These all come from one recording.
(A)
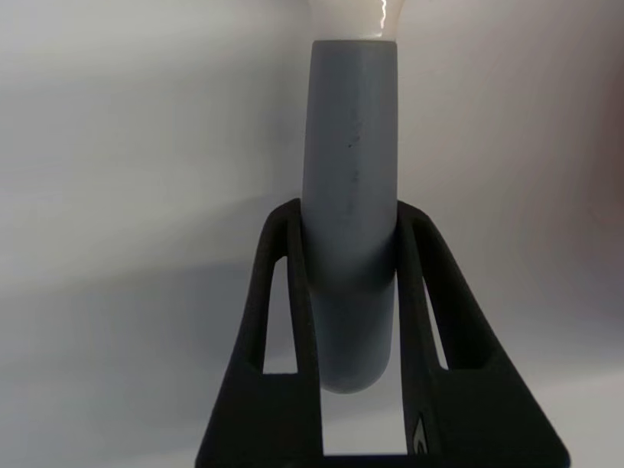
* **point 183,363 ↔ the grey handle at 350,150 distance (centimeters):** 9
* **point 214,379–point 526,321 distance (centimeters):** 11
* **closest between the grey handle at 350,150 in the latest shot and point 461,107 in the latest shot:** grey handle at 350,150 in the latest shot
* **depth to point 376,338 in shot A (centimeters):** 12
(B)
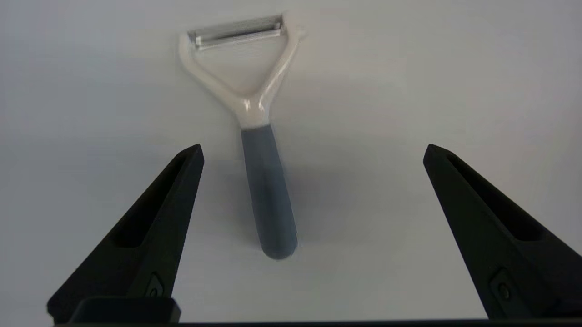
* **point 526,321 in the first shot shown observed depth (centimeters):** 17
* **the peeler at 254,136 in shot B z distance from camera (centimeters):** 17
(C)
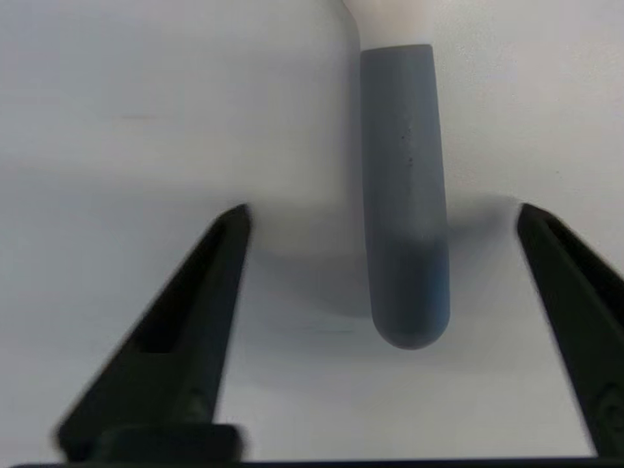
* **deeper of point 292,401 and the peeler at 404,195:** point 292,401
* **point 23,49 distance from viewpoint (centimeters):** 11
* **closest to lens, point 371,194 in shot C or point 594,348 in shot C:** point 594,348 in shot C
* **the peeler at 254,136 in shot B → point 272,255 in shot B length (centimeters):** 8
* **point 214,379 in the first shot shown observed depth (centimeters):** 15
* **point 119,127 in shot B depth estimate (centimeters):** 18
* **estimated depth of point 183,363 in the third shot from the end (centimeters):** 15
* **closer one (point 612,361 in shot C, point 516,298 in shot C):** point 612,361 in shot C
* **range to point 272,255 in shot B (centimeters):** 19
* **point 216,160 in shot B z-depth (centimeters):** 19
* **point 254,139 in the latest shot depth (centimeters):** 12
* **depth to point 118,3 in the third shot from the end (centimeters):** 12
